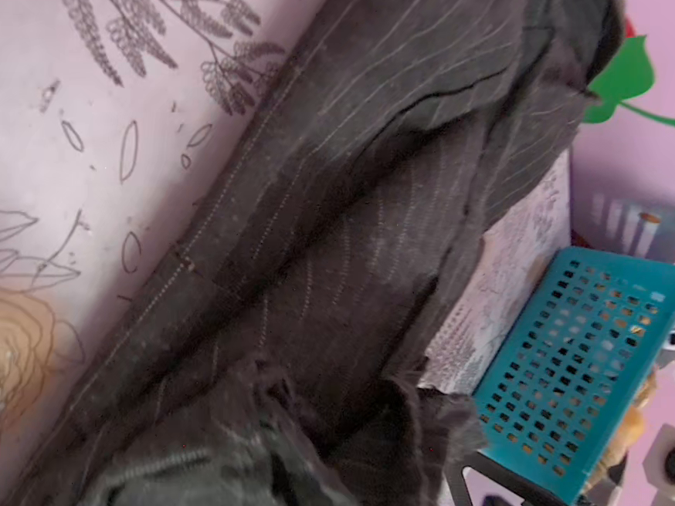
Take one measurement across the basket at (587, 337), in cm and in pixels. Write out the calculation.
Physical span: about 20.4 cm
Opposite edges: (511, 471), (633, 257)
Span in the image = sqrt((633 - 511)^2 + (471 - 257)^2) = 246 px
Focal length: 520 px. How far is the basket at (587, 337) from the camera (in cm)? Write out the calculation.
Depth = focal length * physical span / span in the image = 520 * 20.4 / 246 = 43.1 cm
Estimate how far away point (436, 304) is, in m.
0.198
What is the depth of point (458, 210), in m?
0.190
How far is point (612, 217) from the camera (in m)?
0.524
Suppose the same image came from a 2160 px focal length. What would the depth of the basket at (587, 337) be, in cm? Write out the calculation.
Depth = focal length * physical span / span in the image = 2160 * 20.4 / 246 = 179.1 cm
